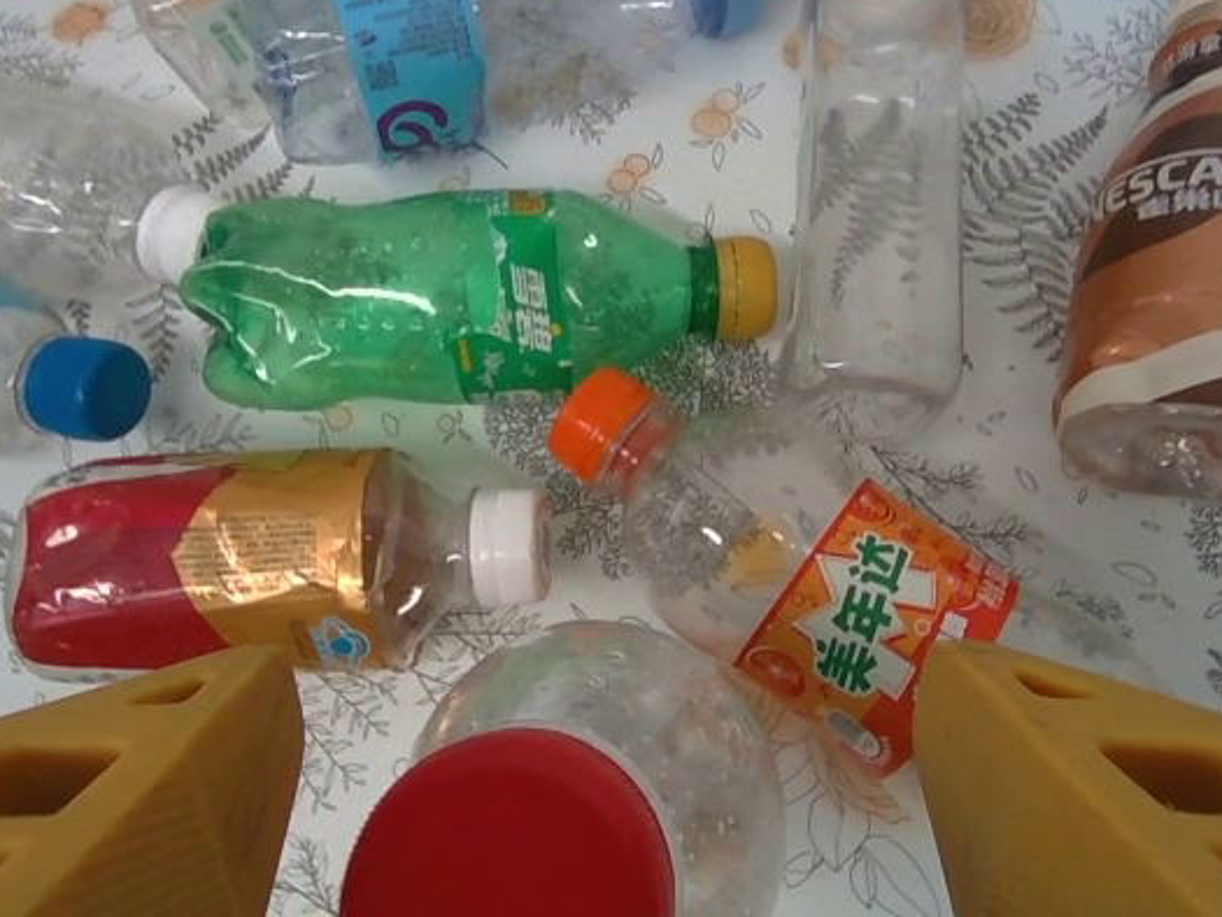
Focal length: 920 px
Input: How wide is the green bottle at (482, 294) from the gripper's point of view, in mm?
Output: 56 mm
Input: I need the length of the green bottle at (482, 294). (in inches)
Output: 6.3 in
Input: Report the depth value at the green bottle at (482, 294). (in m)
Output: 0.239 m
